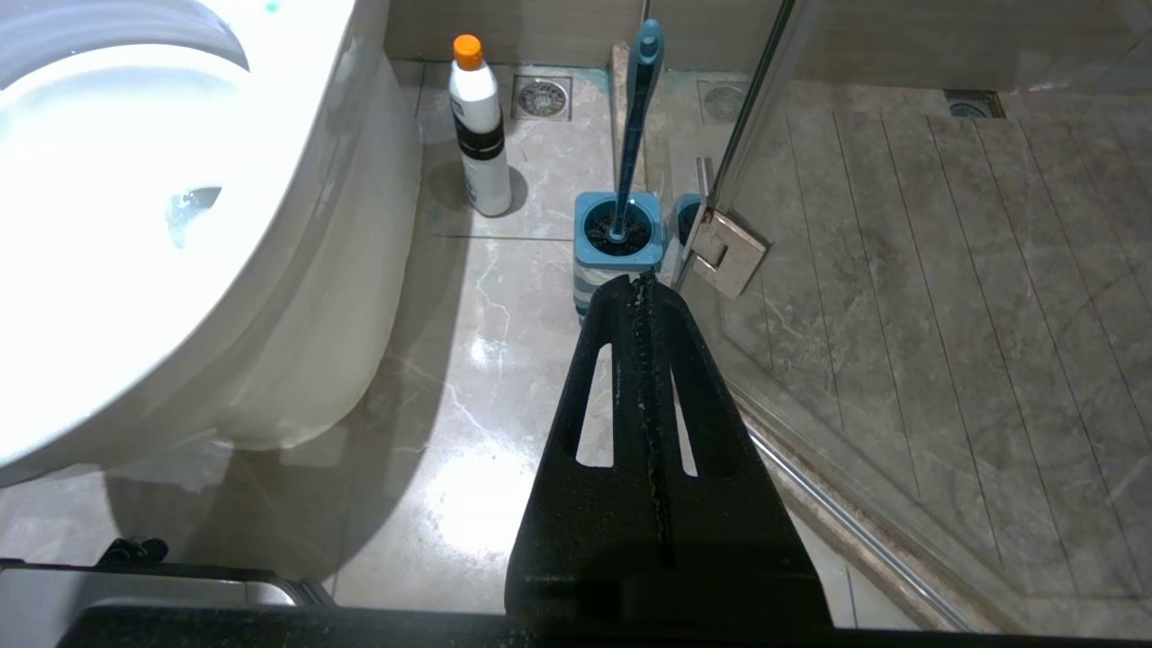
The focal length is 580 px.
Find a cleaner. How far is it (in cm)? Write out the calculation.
Position in the image: (473, 88)
Opposite edges: (455, 128), (501, 122)
Size in pixels = sqrt((501 - 455)^2 + (128 - 122)^2) = 46 px
Physical size ≈ 5.5 cm
Distance from the camera = focal length * physical size / size in pixels = 580 * 5.5 / 46 = 69.3 cm
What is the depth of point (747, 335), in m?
0.56
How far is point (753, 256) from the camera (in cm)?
46.1
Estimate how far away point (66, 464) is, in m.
0.33
